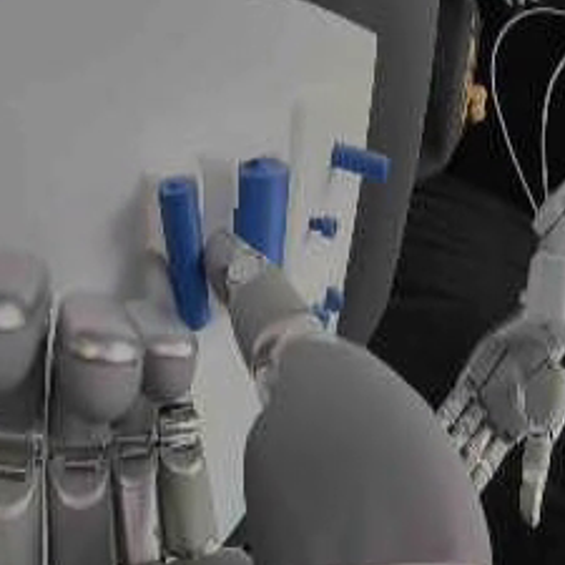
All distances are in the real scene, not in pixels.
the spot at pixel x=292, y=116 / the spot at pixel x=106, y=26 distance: 12.9 cm
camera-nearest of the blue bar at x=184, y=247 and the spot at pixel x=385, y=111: the blue bar at x=184, y=247
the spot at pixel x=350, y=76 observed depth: 27.1 cm
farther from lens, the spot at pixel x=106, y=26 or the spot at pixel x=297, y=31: the spot at pixel x=297, y=31
